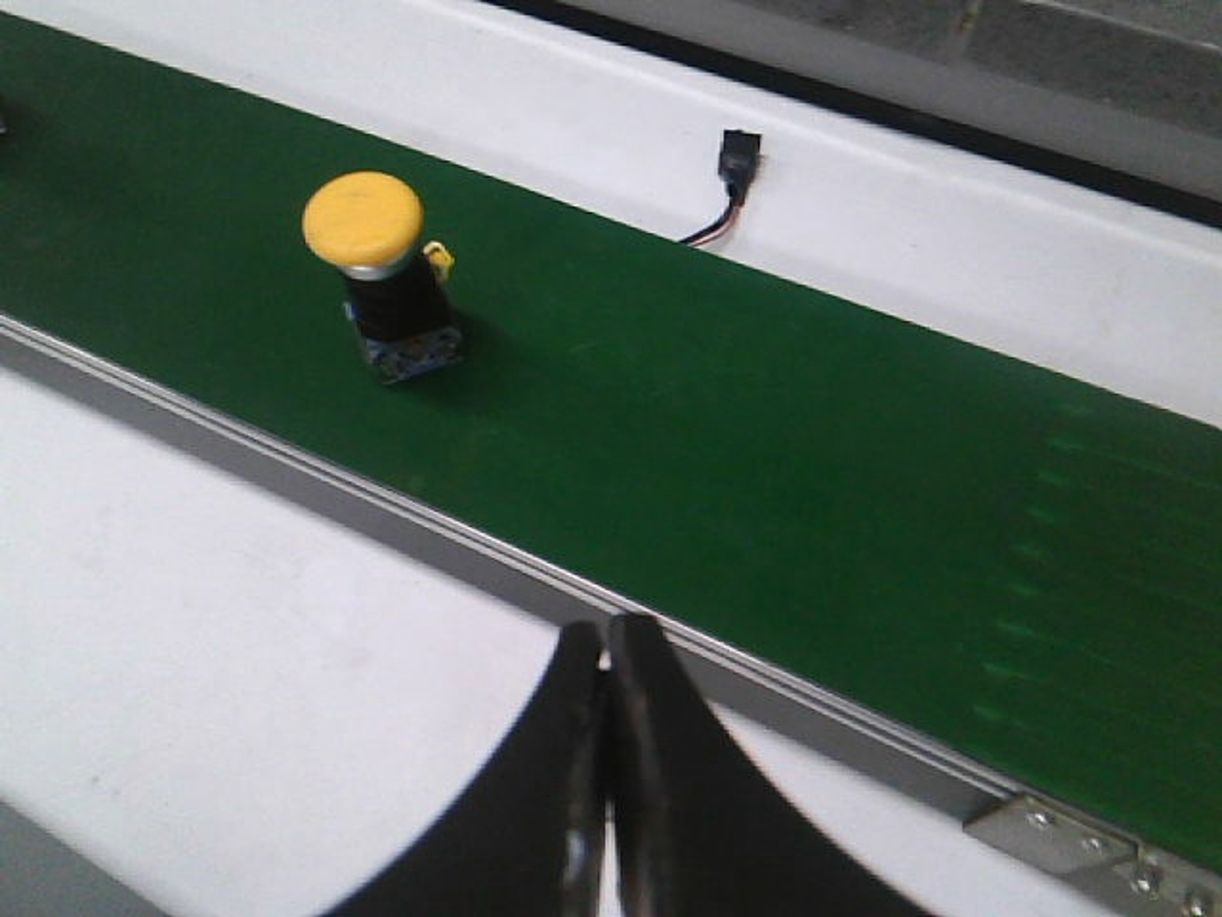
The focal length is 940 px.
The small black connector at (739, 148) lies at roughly 48.4 centimetres from the camera.
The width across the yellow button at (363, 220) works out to 3.5 centimetres.
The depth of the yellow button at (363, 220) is 28.2 centimetres.
